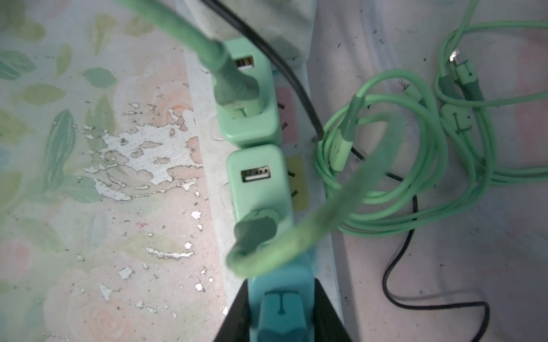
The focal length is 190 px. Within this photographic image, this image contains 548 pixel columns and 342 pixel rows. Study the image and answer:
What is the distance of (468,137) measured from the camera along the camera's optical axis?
14.6cm

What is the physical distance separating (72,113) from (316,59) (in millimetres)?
205

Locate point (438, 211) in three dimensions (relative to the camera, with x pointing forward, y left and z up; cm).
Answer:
(15.3, -12.7, -2.4)

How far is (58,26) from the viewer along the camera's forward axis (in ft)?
0.515

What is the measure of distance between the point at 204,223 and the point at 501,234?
0.794 feet

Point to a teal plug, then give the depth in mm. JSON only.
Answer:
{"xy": [280, 291], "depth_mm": 74}

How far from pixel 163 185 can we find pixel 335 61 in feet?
0.555

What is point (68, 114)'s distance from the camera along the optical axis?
0.160 meters

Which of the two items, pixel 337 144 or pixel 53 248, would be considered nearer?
pixel 337 144

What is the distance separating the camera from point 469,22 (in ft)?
0.487

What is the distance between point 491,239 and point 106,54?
342 mm

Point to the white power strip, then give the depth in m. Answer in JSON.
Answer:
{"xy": [212, 165], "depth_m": 0.137}

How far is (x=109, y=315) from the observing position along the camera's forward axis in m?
0.167

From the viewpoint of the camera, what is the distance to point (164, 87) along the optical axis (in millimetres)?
157

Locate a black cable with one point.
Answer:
(392, 266)

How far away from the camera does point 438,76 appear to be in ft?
0.491

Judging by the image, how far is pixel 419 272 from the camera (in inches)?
6.21

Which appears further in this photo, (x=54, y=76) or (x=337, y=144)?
(x=54, y=76)

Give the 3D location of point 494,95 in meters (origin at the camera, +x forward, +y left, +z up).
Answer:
(0.151, -0.169, 0.062)

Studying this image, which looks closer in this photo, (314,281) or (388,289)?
(314,281)
